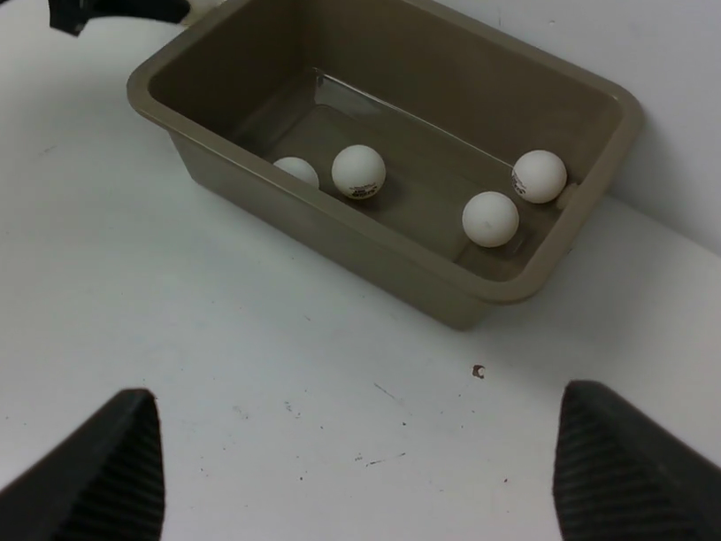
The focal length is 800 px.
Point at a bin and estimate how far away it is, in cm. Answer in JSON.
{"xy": [319, 227], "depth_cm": 53.1}
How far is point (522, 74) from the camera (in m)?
0.596
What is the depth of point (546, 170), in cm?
58.8
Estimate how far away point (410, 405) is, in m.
0.507
